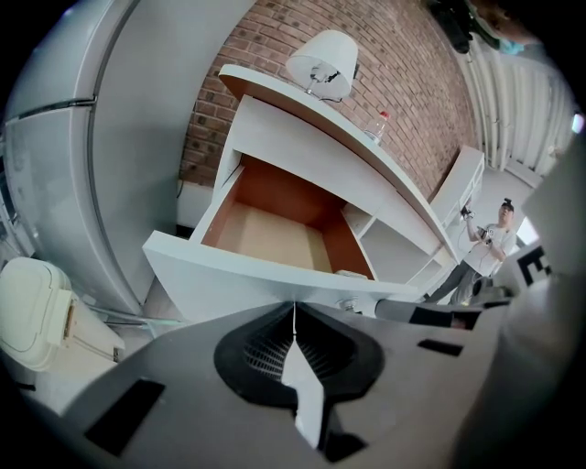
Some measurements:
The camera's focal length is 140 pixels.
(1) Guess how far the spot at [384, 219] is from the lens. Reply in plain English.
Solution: Measured from the camera, the spot at [384, 219] is 30.7 cm away.
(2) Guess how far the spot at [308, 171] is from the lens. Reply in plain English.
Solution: Measured from the camera, the spot at [308, 171] is 21.2 cm away.
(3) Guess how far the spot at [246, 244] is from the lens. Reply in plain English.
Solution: Measured from the camera, the spot at [246, 244] is 27.6 cm away.
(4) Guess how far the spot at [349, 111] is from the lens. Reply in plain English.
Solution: Measured from the camera, the spot at [349, 111] is 58.8 cm away.
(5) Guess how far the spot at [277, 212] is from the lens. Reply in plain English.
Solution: Measured from the camera, the spot at [277, 212] is 36.5 cm away.
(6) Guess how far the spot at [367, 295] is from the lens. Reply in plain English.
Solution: Measured from the camera, the spot at [367, 295] is 13.0 cm away.
